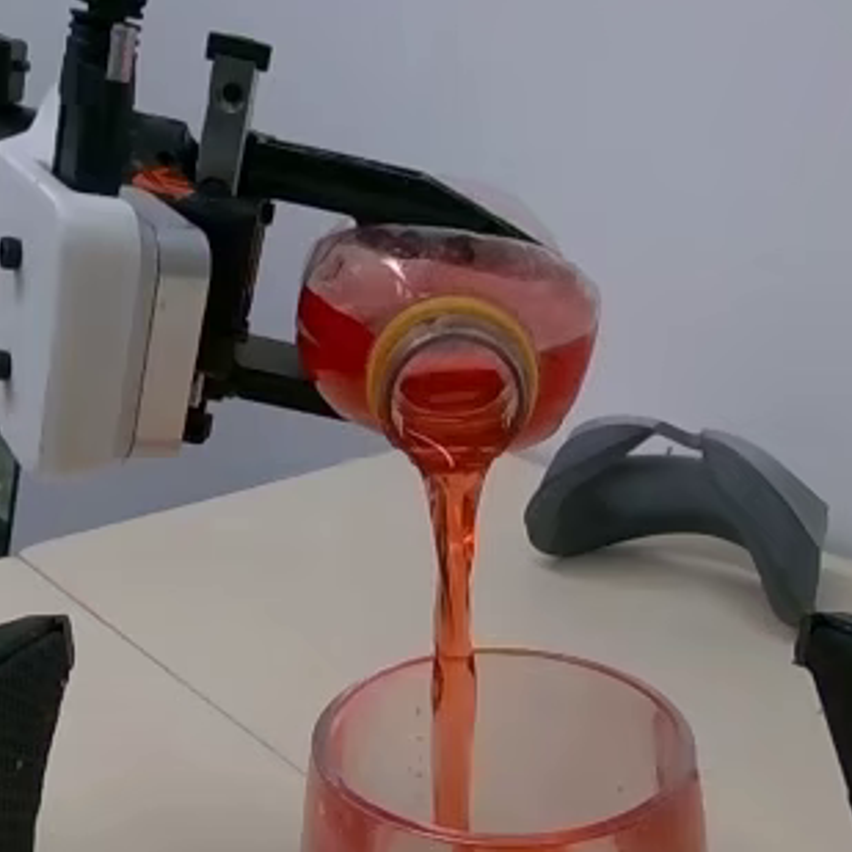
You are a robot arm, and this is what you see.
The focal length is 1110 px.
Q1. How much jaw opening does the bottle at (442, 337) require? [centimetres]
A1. Approx. 5.7 cm

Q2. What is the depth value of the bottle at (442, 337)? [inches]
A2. Approx. 8.1 in

